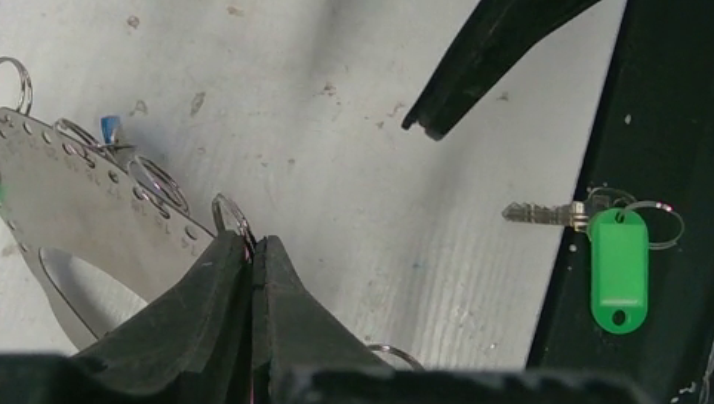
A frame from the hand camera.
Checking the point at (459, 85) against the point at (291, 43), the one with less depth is the point at (459, 85).
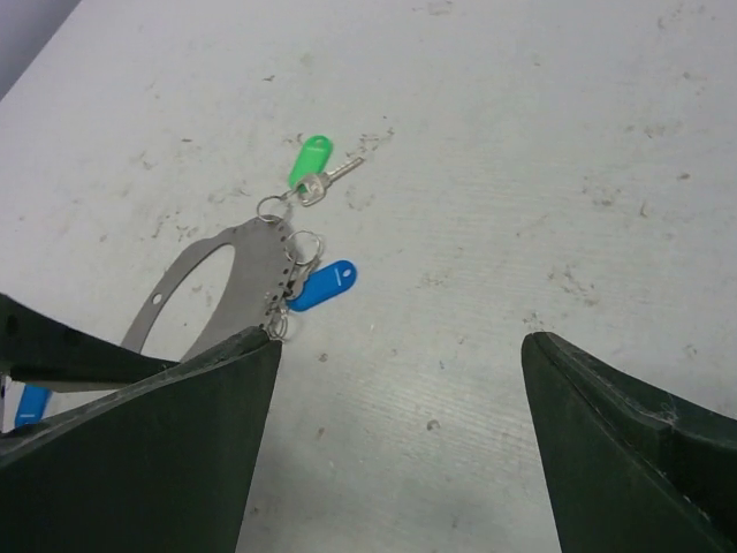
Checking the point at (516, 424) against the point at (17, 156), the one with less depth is the point at (516, 424).
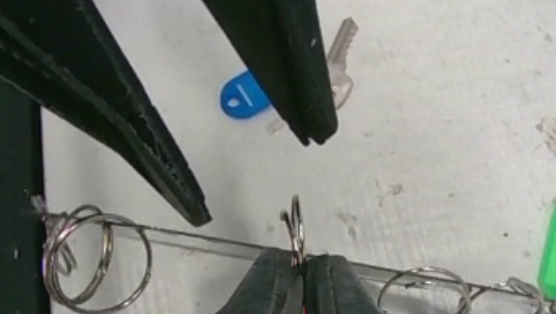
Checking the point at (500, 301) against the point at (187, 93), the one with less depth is the point at (500, 301).
